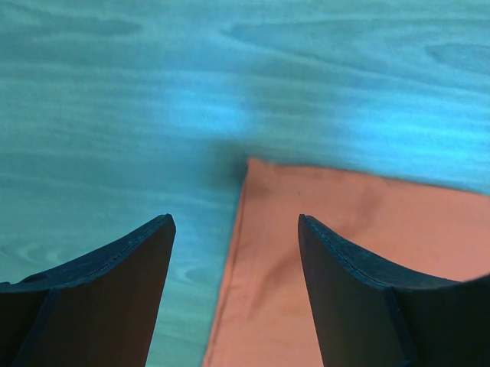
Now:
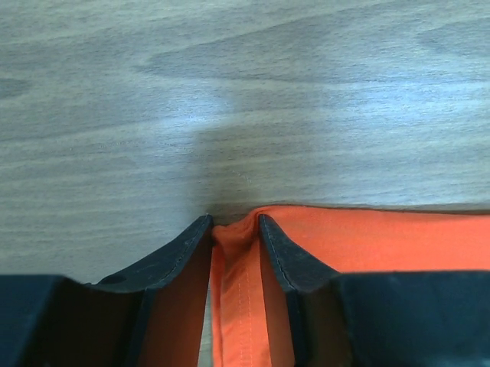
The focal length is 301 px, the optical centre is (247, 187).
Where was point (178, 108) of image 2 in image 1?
[244, 67]
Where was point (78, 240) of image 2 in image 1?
[144, 154]
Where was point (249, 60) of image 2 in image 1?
[303, 42]
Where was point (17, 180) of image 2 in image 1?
[112, 99]
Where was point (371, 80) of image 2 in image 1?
[387, 74]
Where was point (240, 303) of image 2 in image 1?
[256, 228]
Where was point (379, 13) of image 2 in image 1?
[401, 26]
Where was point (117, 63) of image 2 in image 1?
[209, 26]
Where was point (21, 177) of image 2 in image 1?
[116, 97]
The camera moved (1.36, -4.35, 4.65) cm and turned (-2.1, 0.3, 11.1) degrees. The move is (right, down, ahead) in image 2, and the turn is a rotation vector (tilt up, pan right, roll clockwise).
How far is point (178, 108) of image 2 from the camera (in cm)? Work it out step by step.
Same point in image 1: (244, 67)
Lens distortion: small
Corrected for the turn = (244, 67) rotated by (2.1, -0.3, -11.1) degrees = (218, 57)
Shift in y = 57 - 108 = -51 px
Pixels from centre = 57 - 187 = -130 px
Depth = (focal length * move down - pixels from centre * move ahead) / shift = (301 * (-4.35) - (-130) * 4.65) / (-51) = (-1309.35 - (-604.5)) / (-51) = -704.85 / (-51) = 13.8 cm
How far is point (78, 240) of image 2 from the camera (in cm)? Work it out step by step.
Same point in image 1: (144, 154)
Lens distortion: small
Corrected for the turn = (144, 154) rotated by (2.1, -0.3, -11.1) degrees = (136, 164)
Shift in y = 164 - 240 = -76 px
Pixels from centre = 164 - 187 = -23 px
Depth = (focal length * move down - pixels from centre * move ahead) / shift = (301 * (-4.35) - (-23) * 4.65) / (-76) = (-1309.35 - (-106.95)) / (-76) = -1202.4 / (-76) = 15.8 cm
